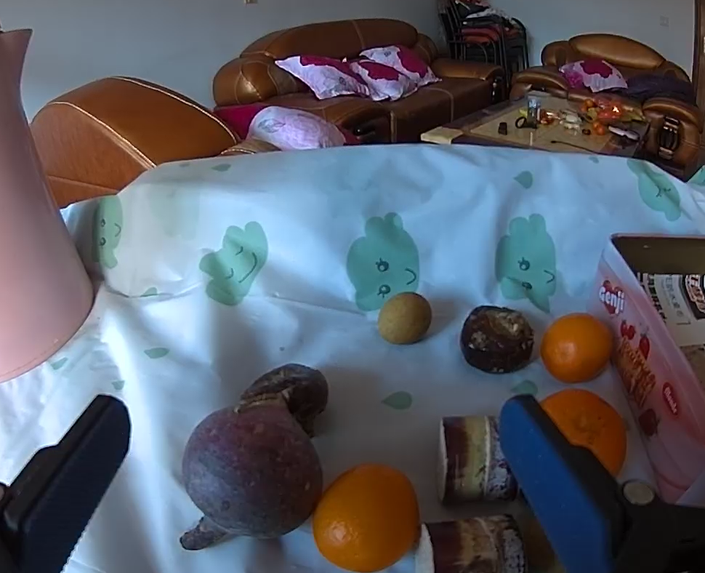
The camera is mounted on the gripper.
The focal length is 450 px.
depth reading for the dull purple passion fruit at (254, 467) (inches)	5
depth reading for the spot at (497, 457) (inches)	6
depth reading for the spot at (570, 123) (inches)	69
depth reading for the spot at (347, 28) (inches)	109
